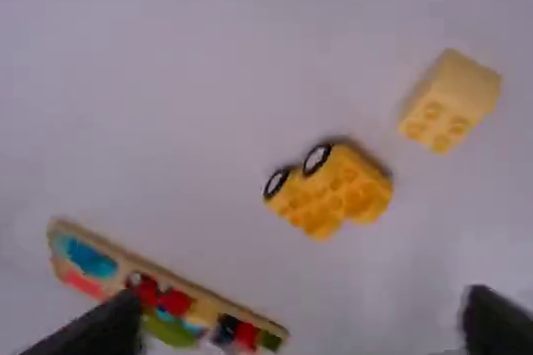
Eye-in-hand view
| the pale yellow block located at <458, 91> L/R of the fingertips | Right. |
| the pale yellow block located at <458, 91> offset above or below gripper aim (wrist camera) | Up: 0.023 m. |
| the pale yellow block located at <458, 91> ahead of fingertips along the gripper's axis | 0.116 m. |
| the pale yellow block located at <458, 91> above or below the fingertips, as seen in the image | Above. |
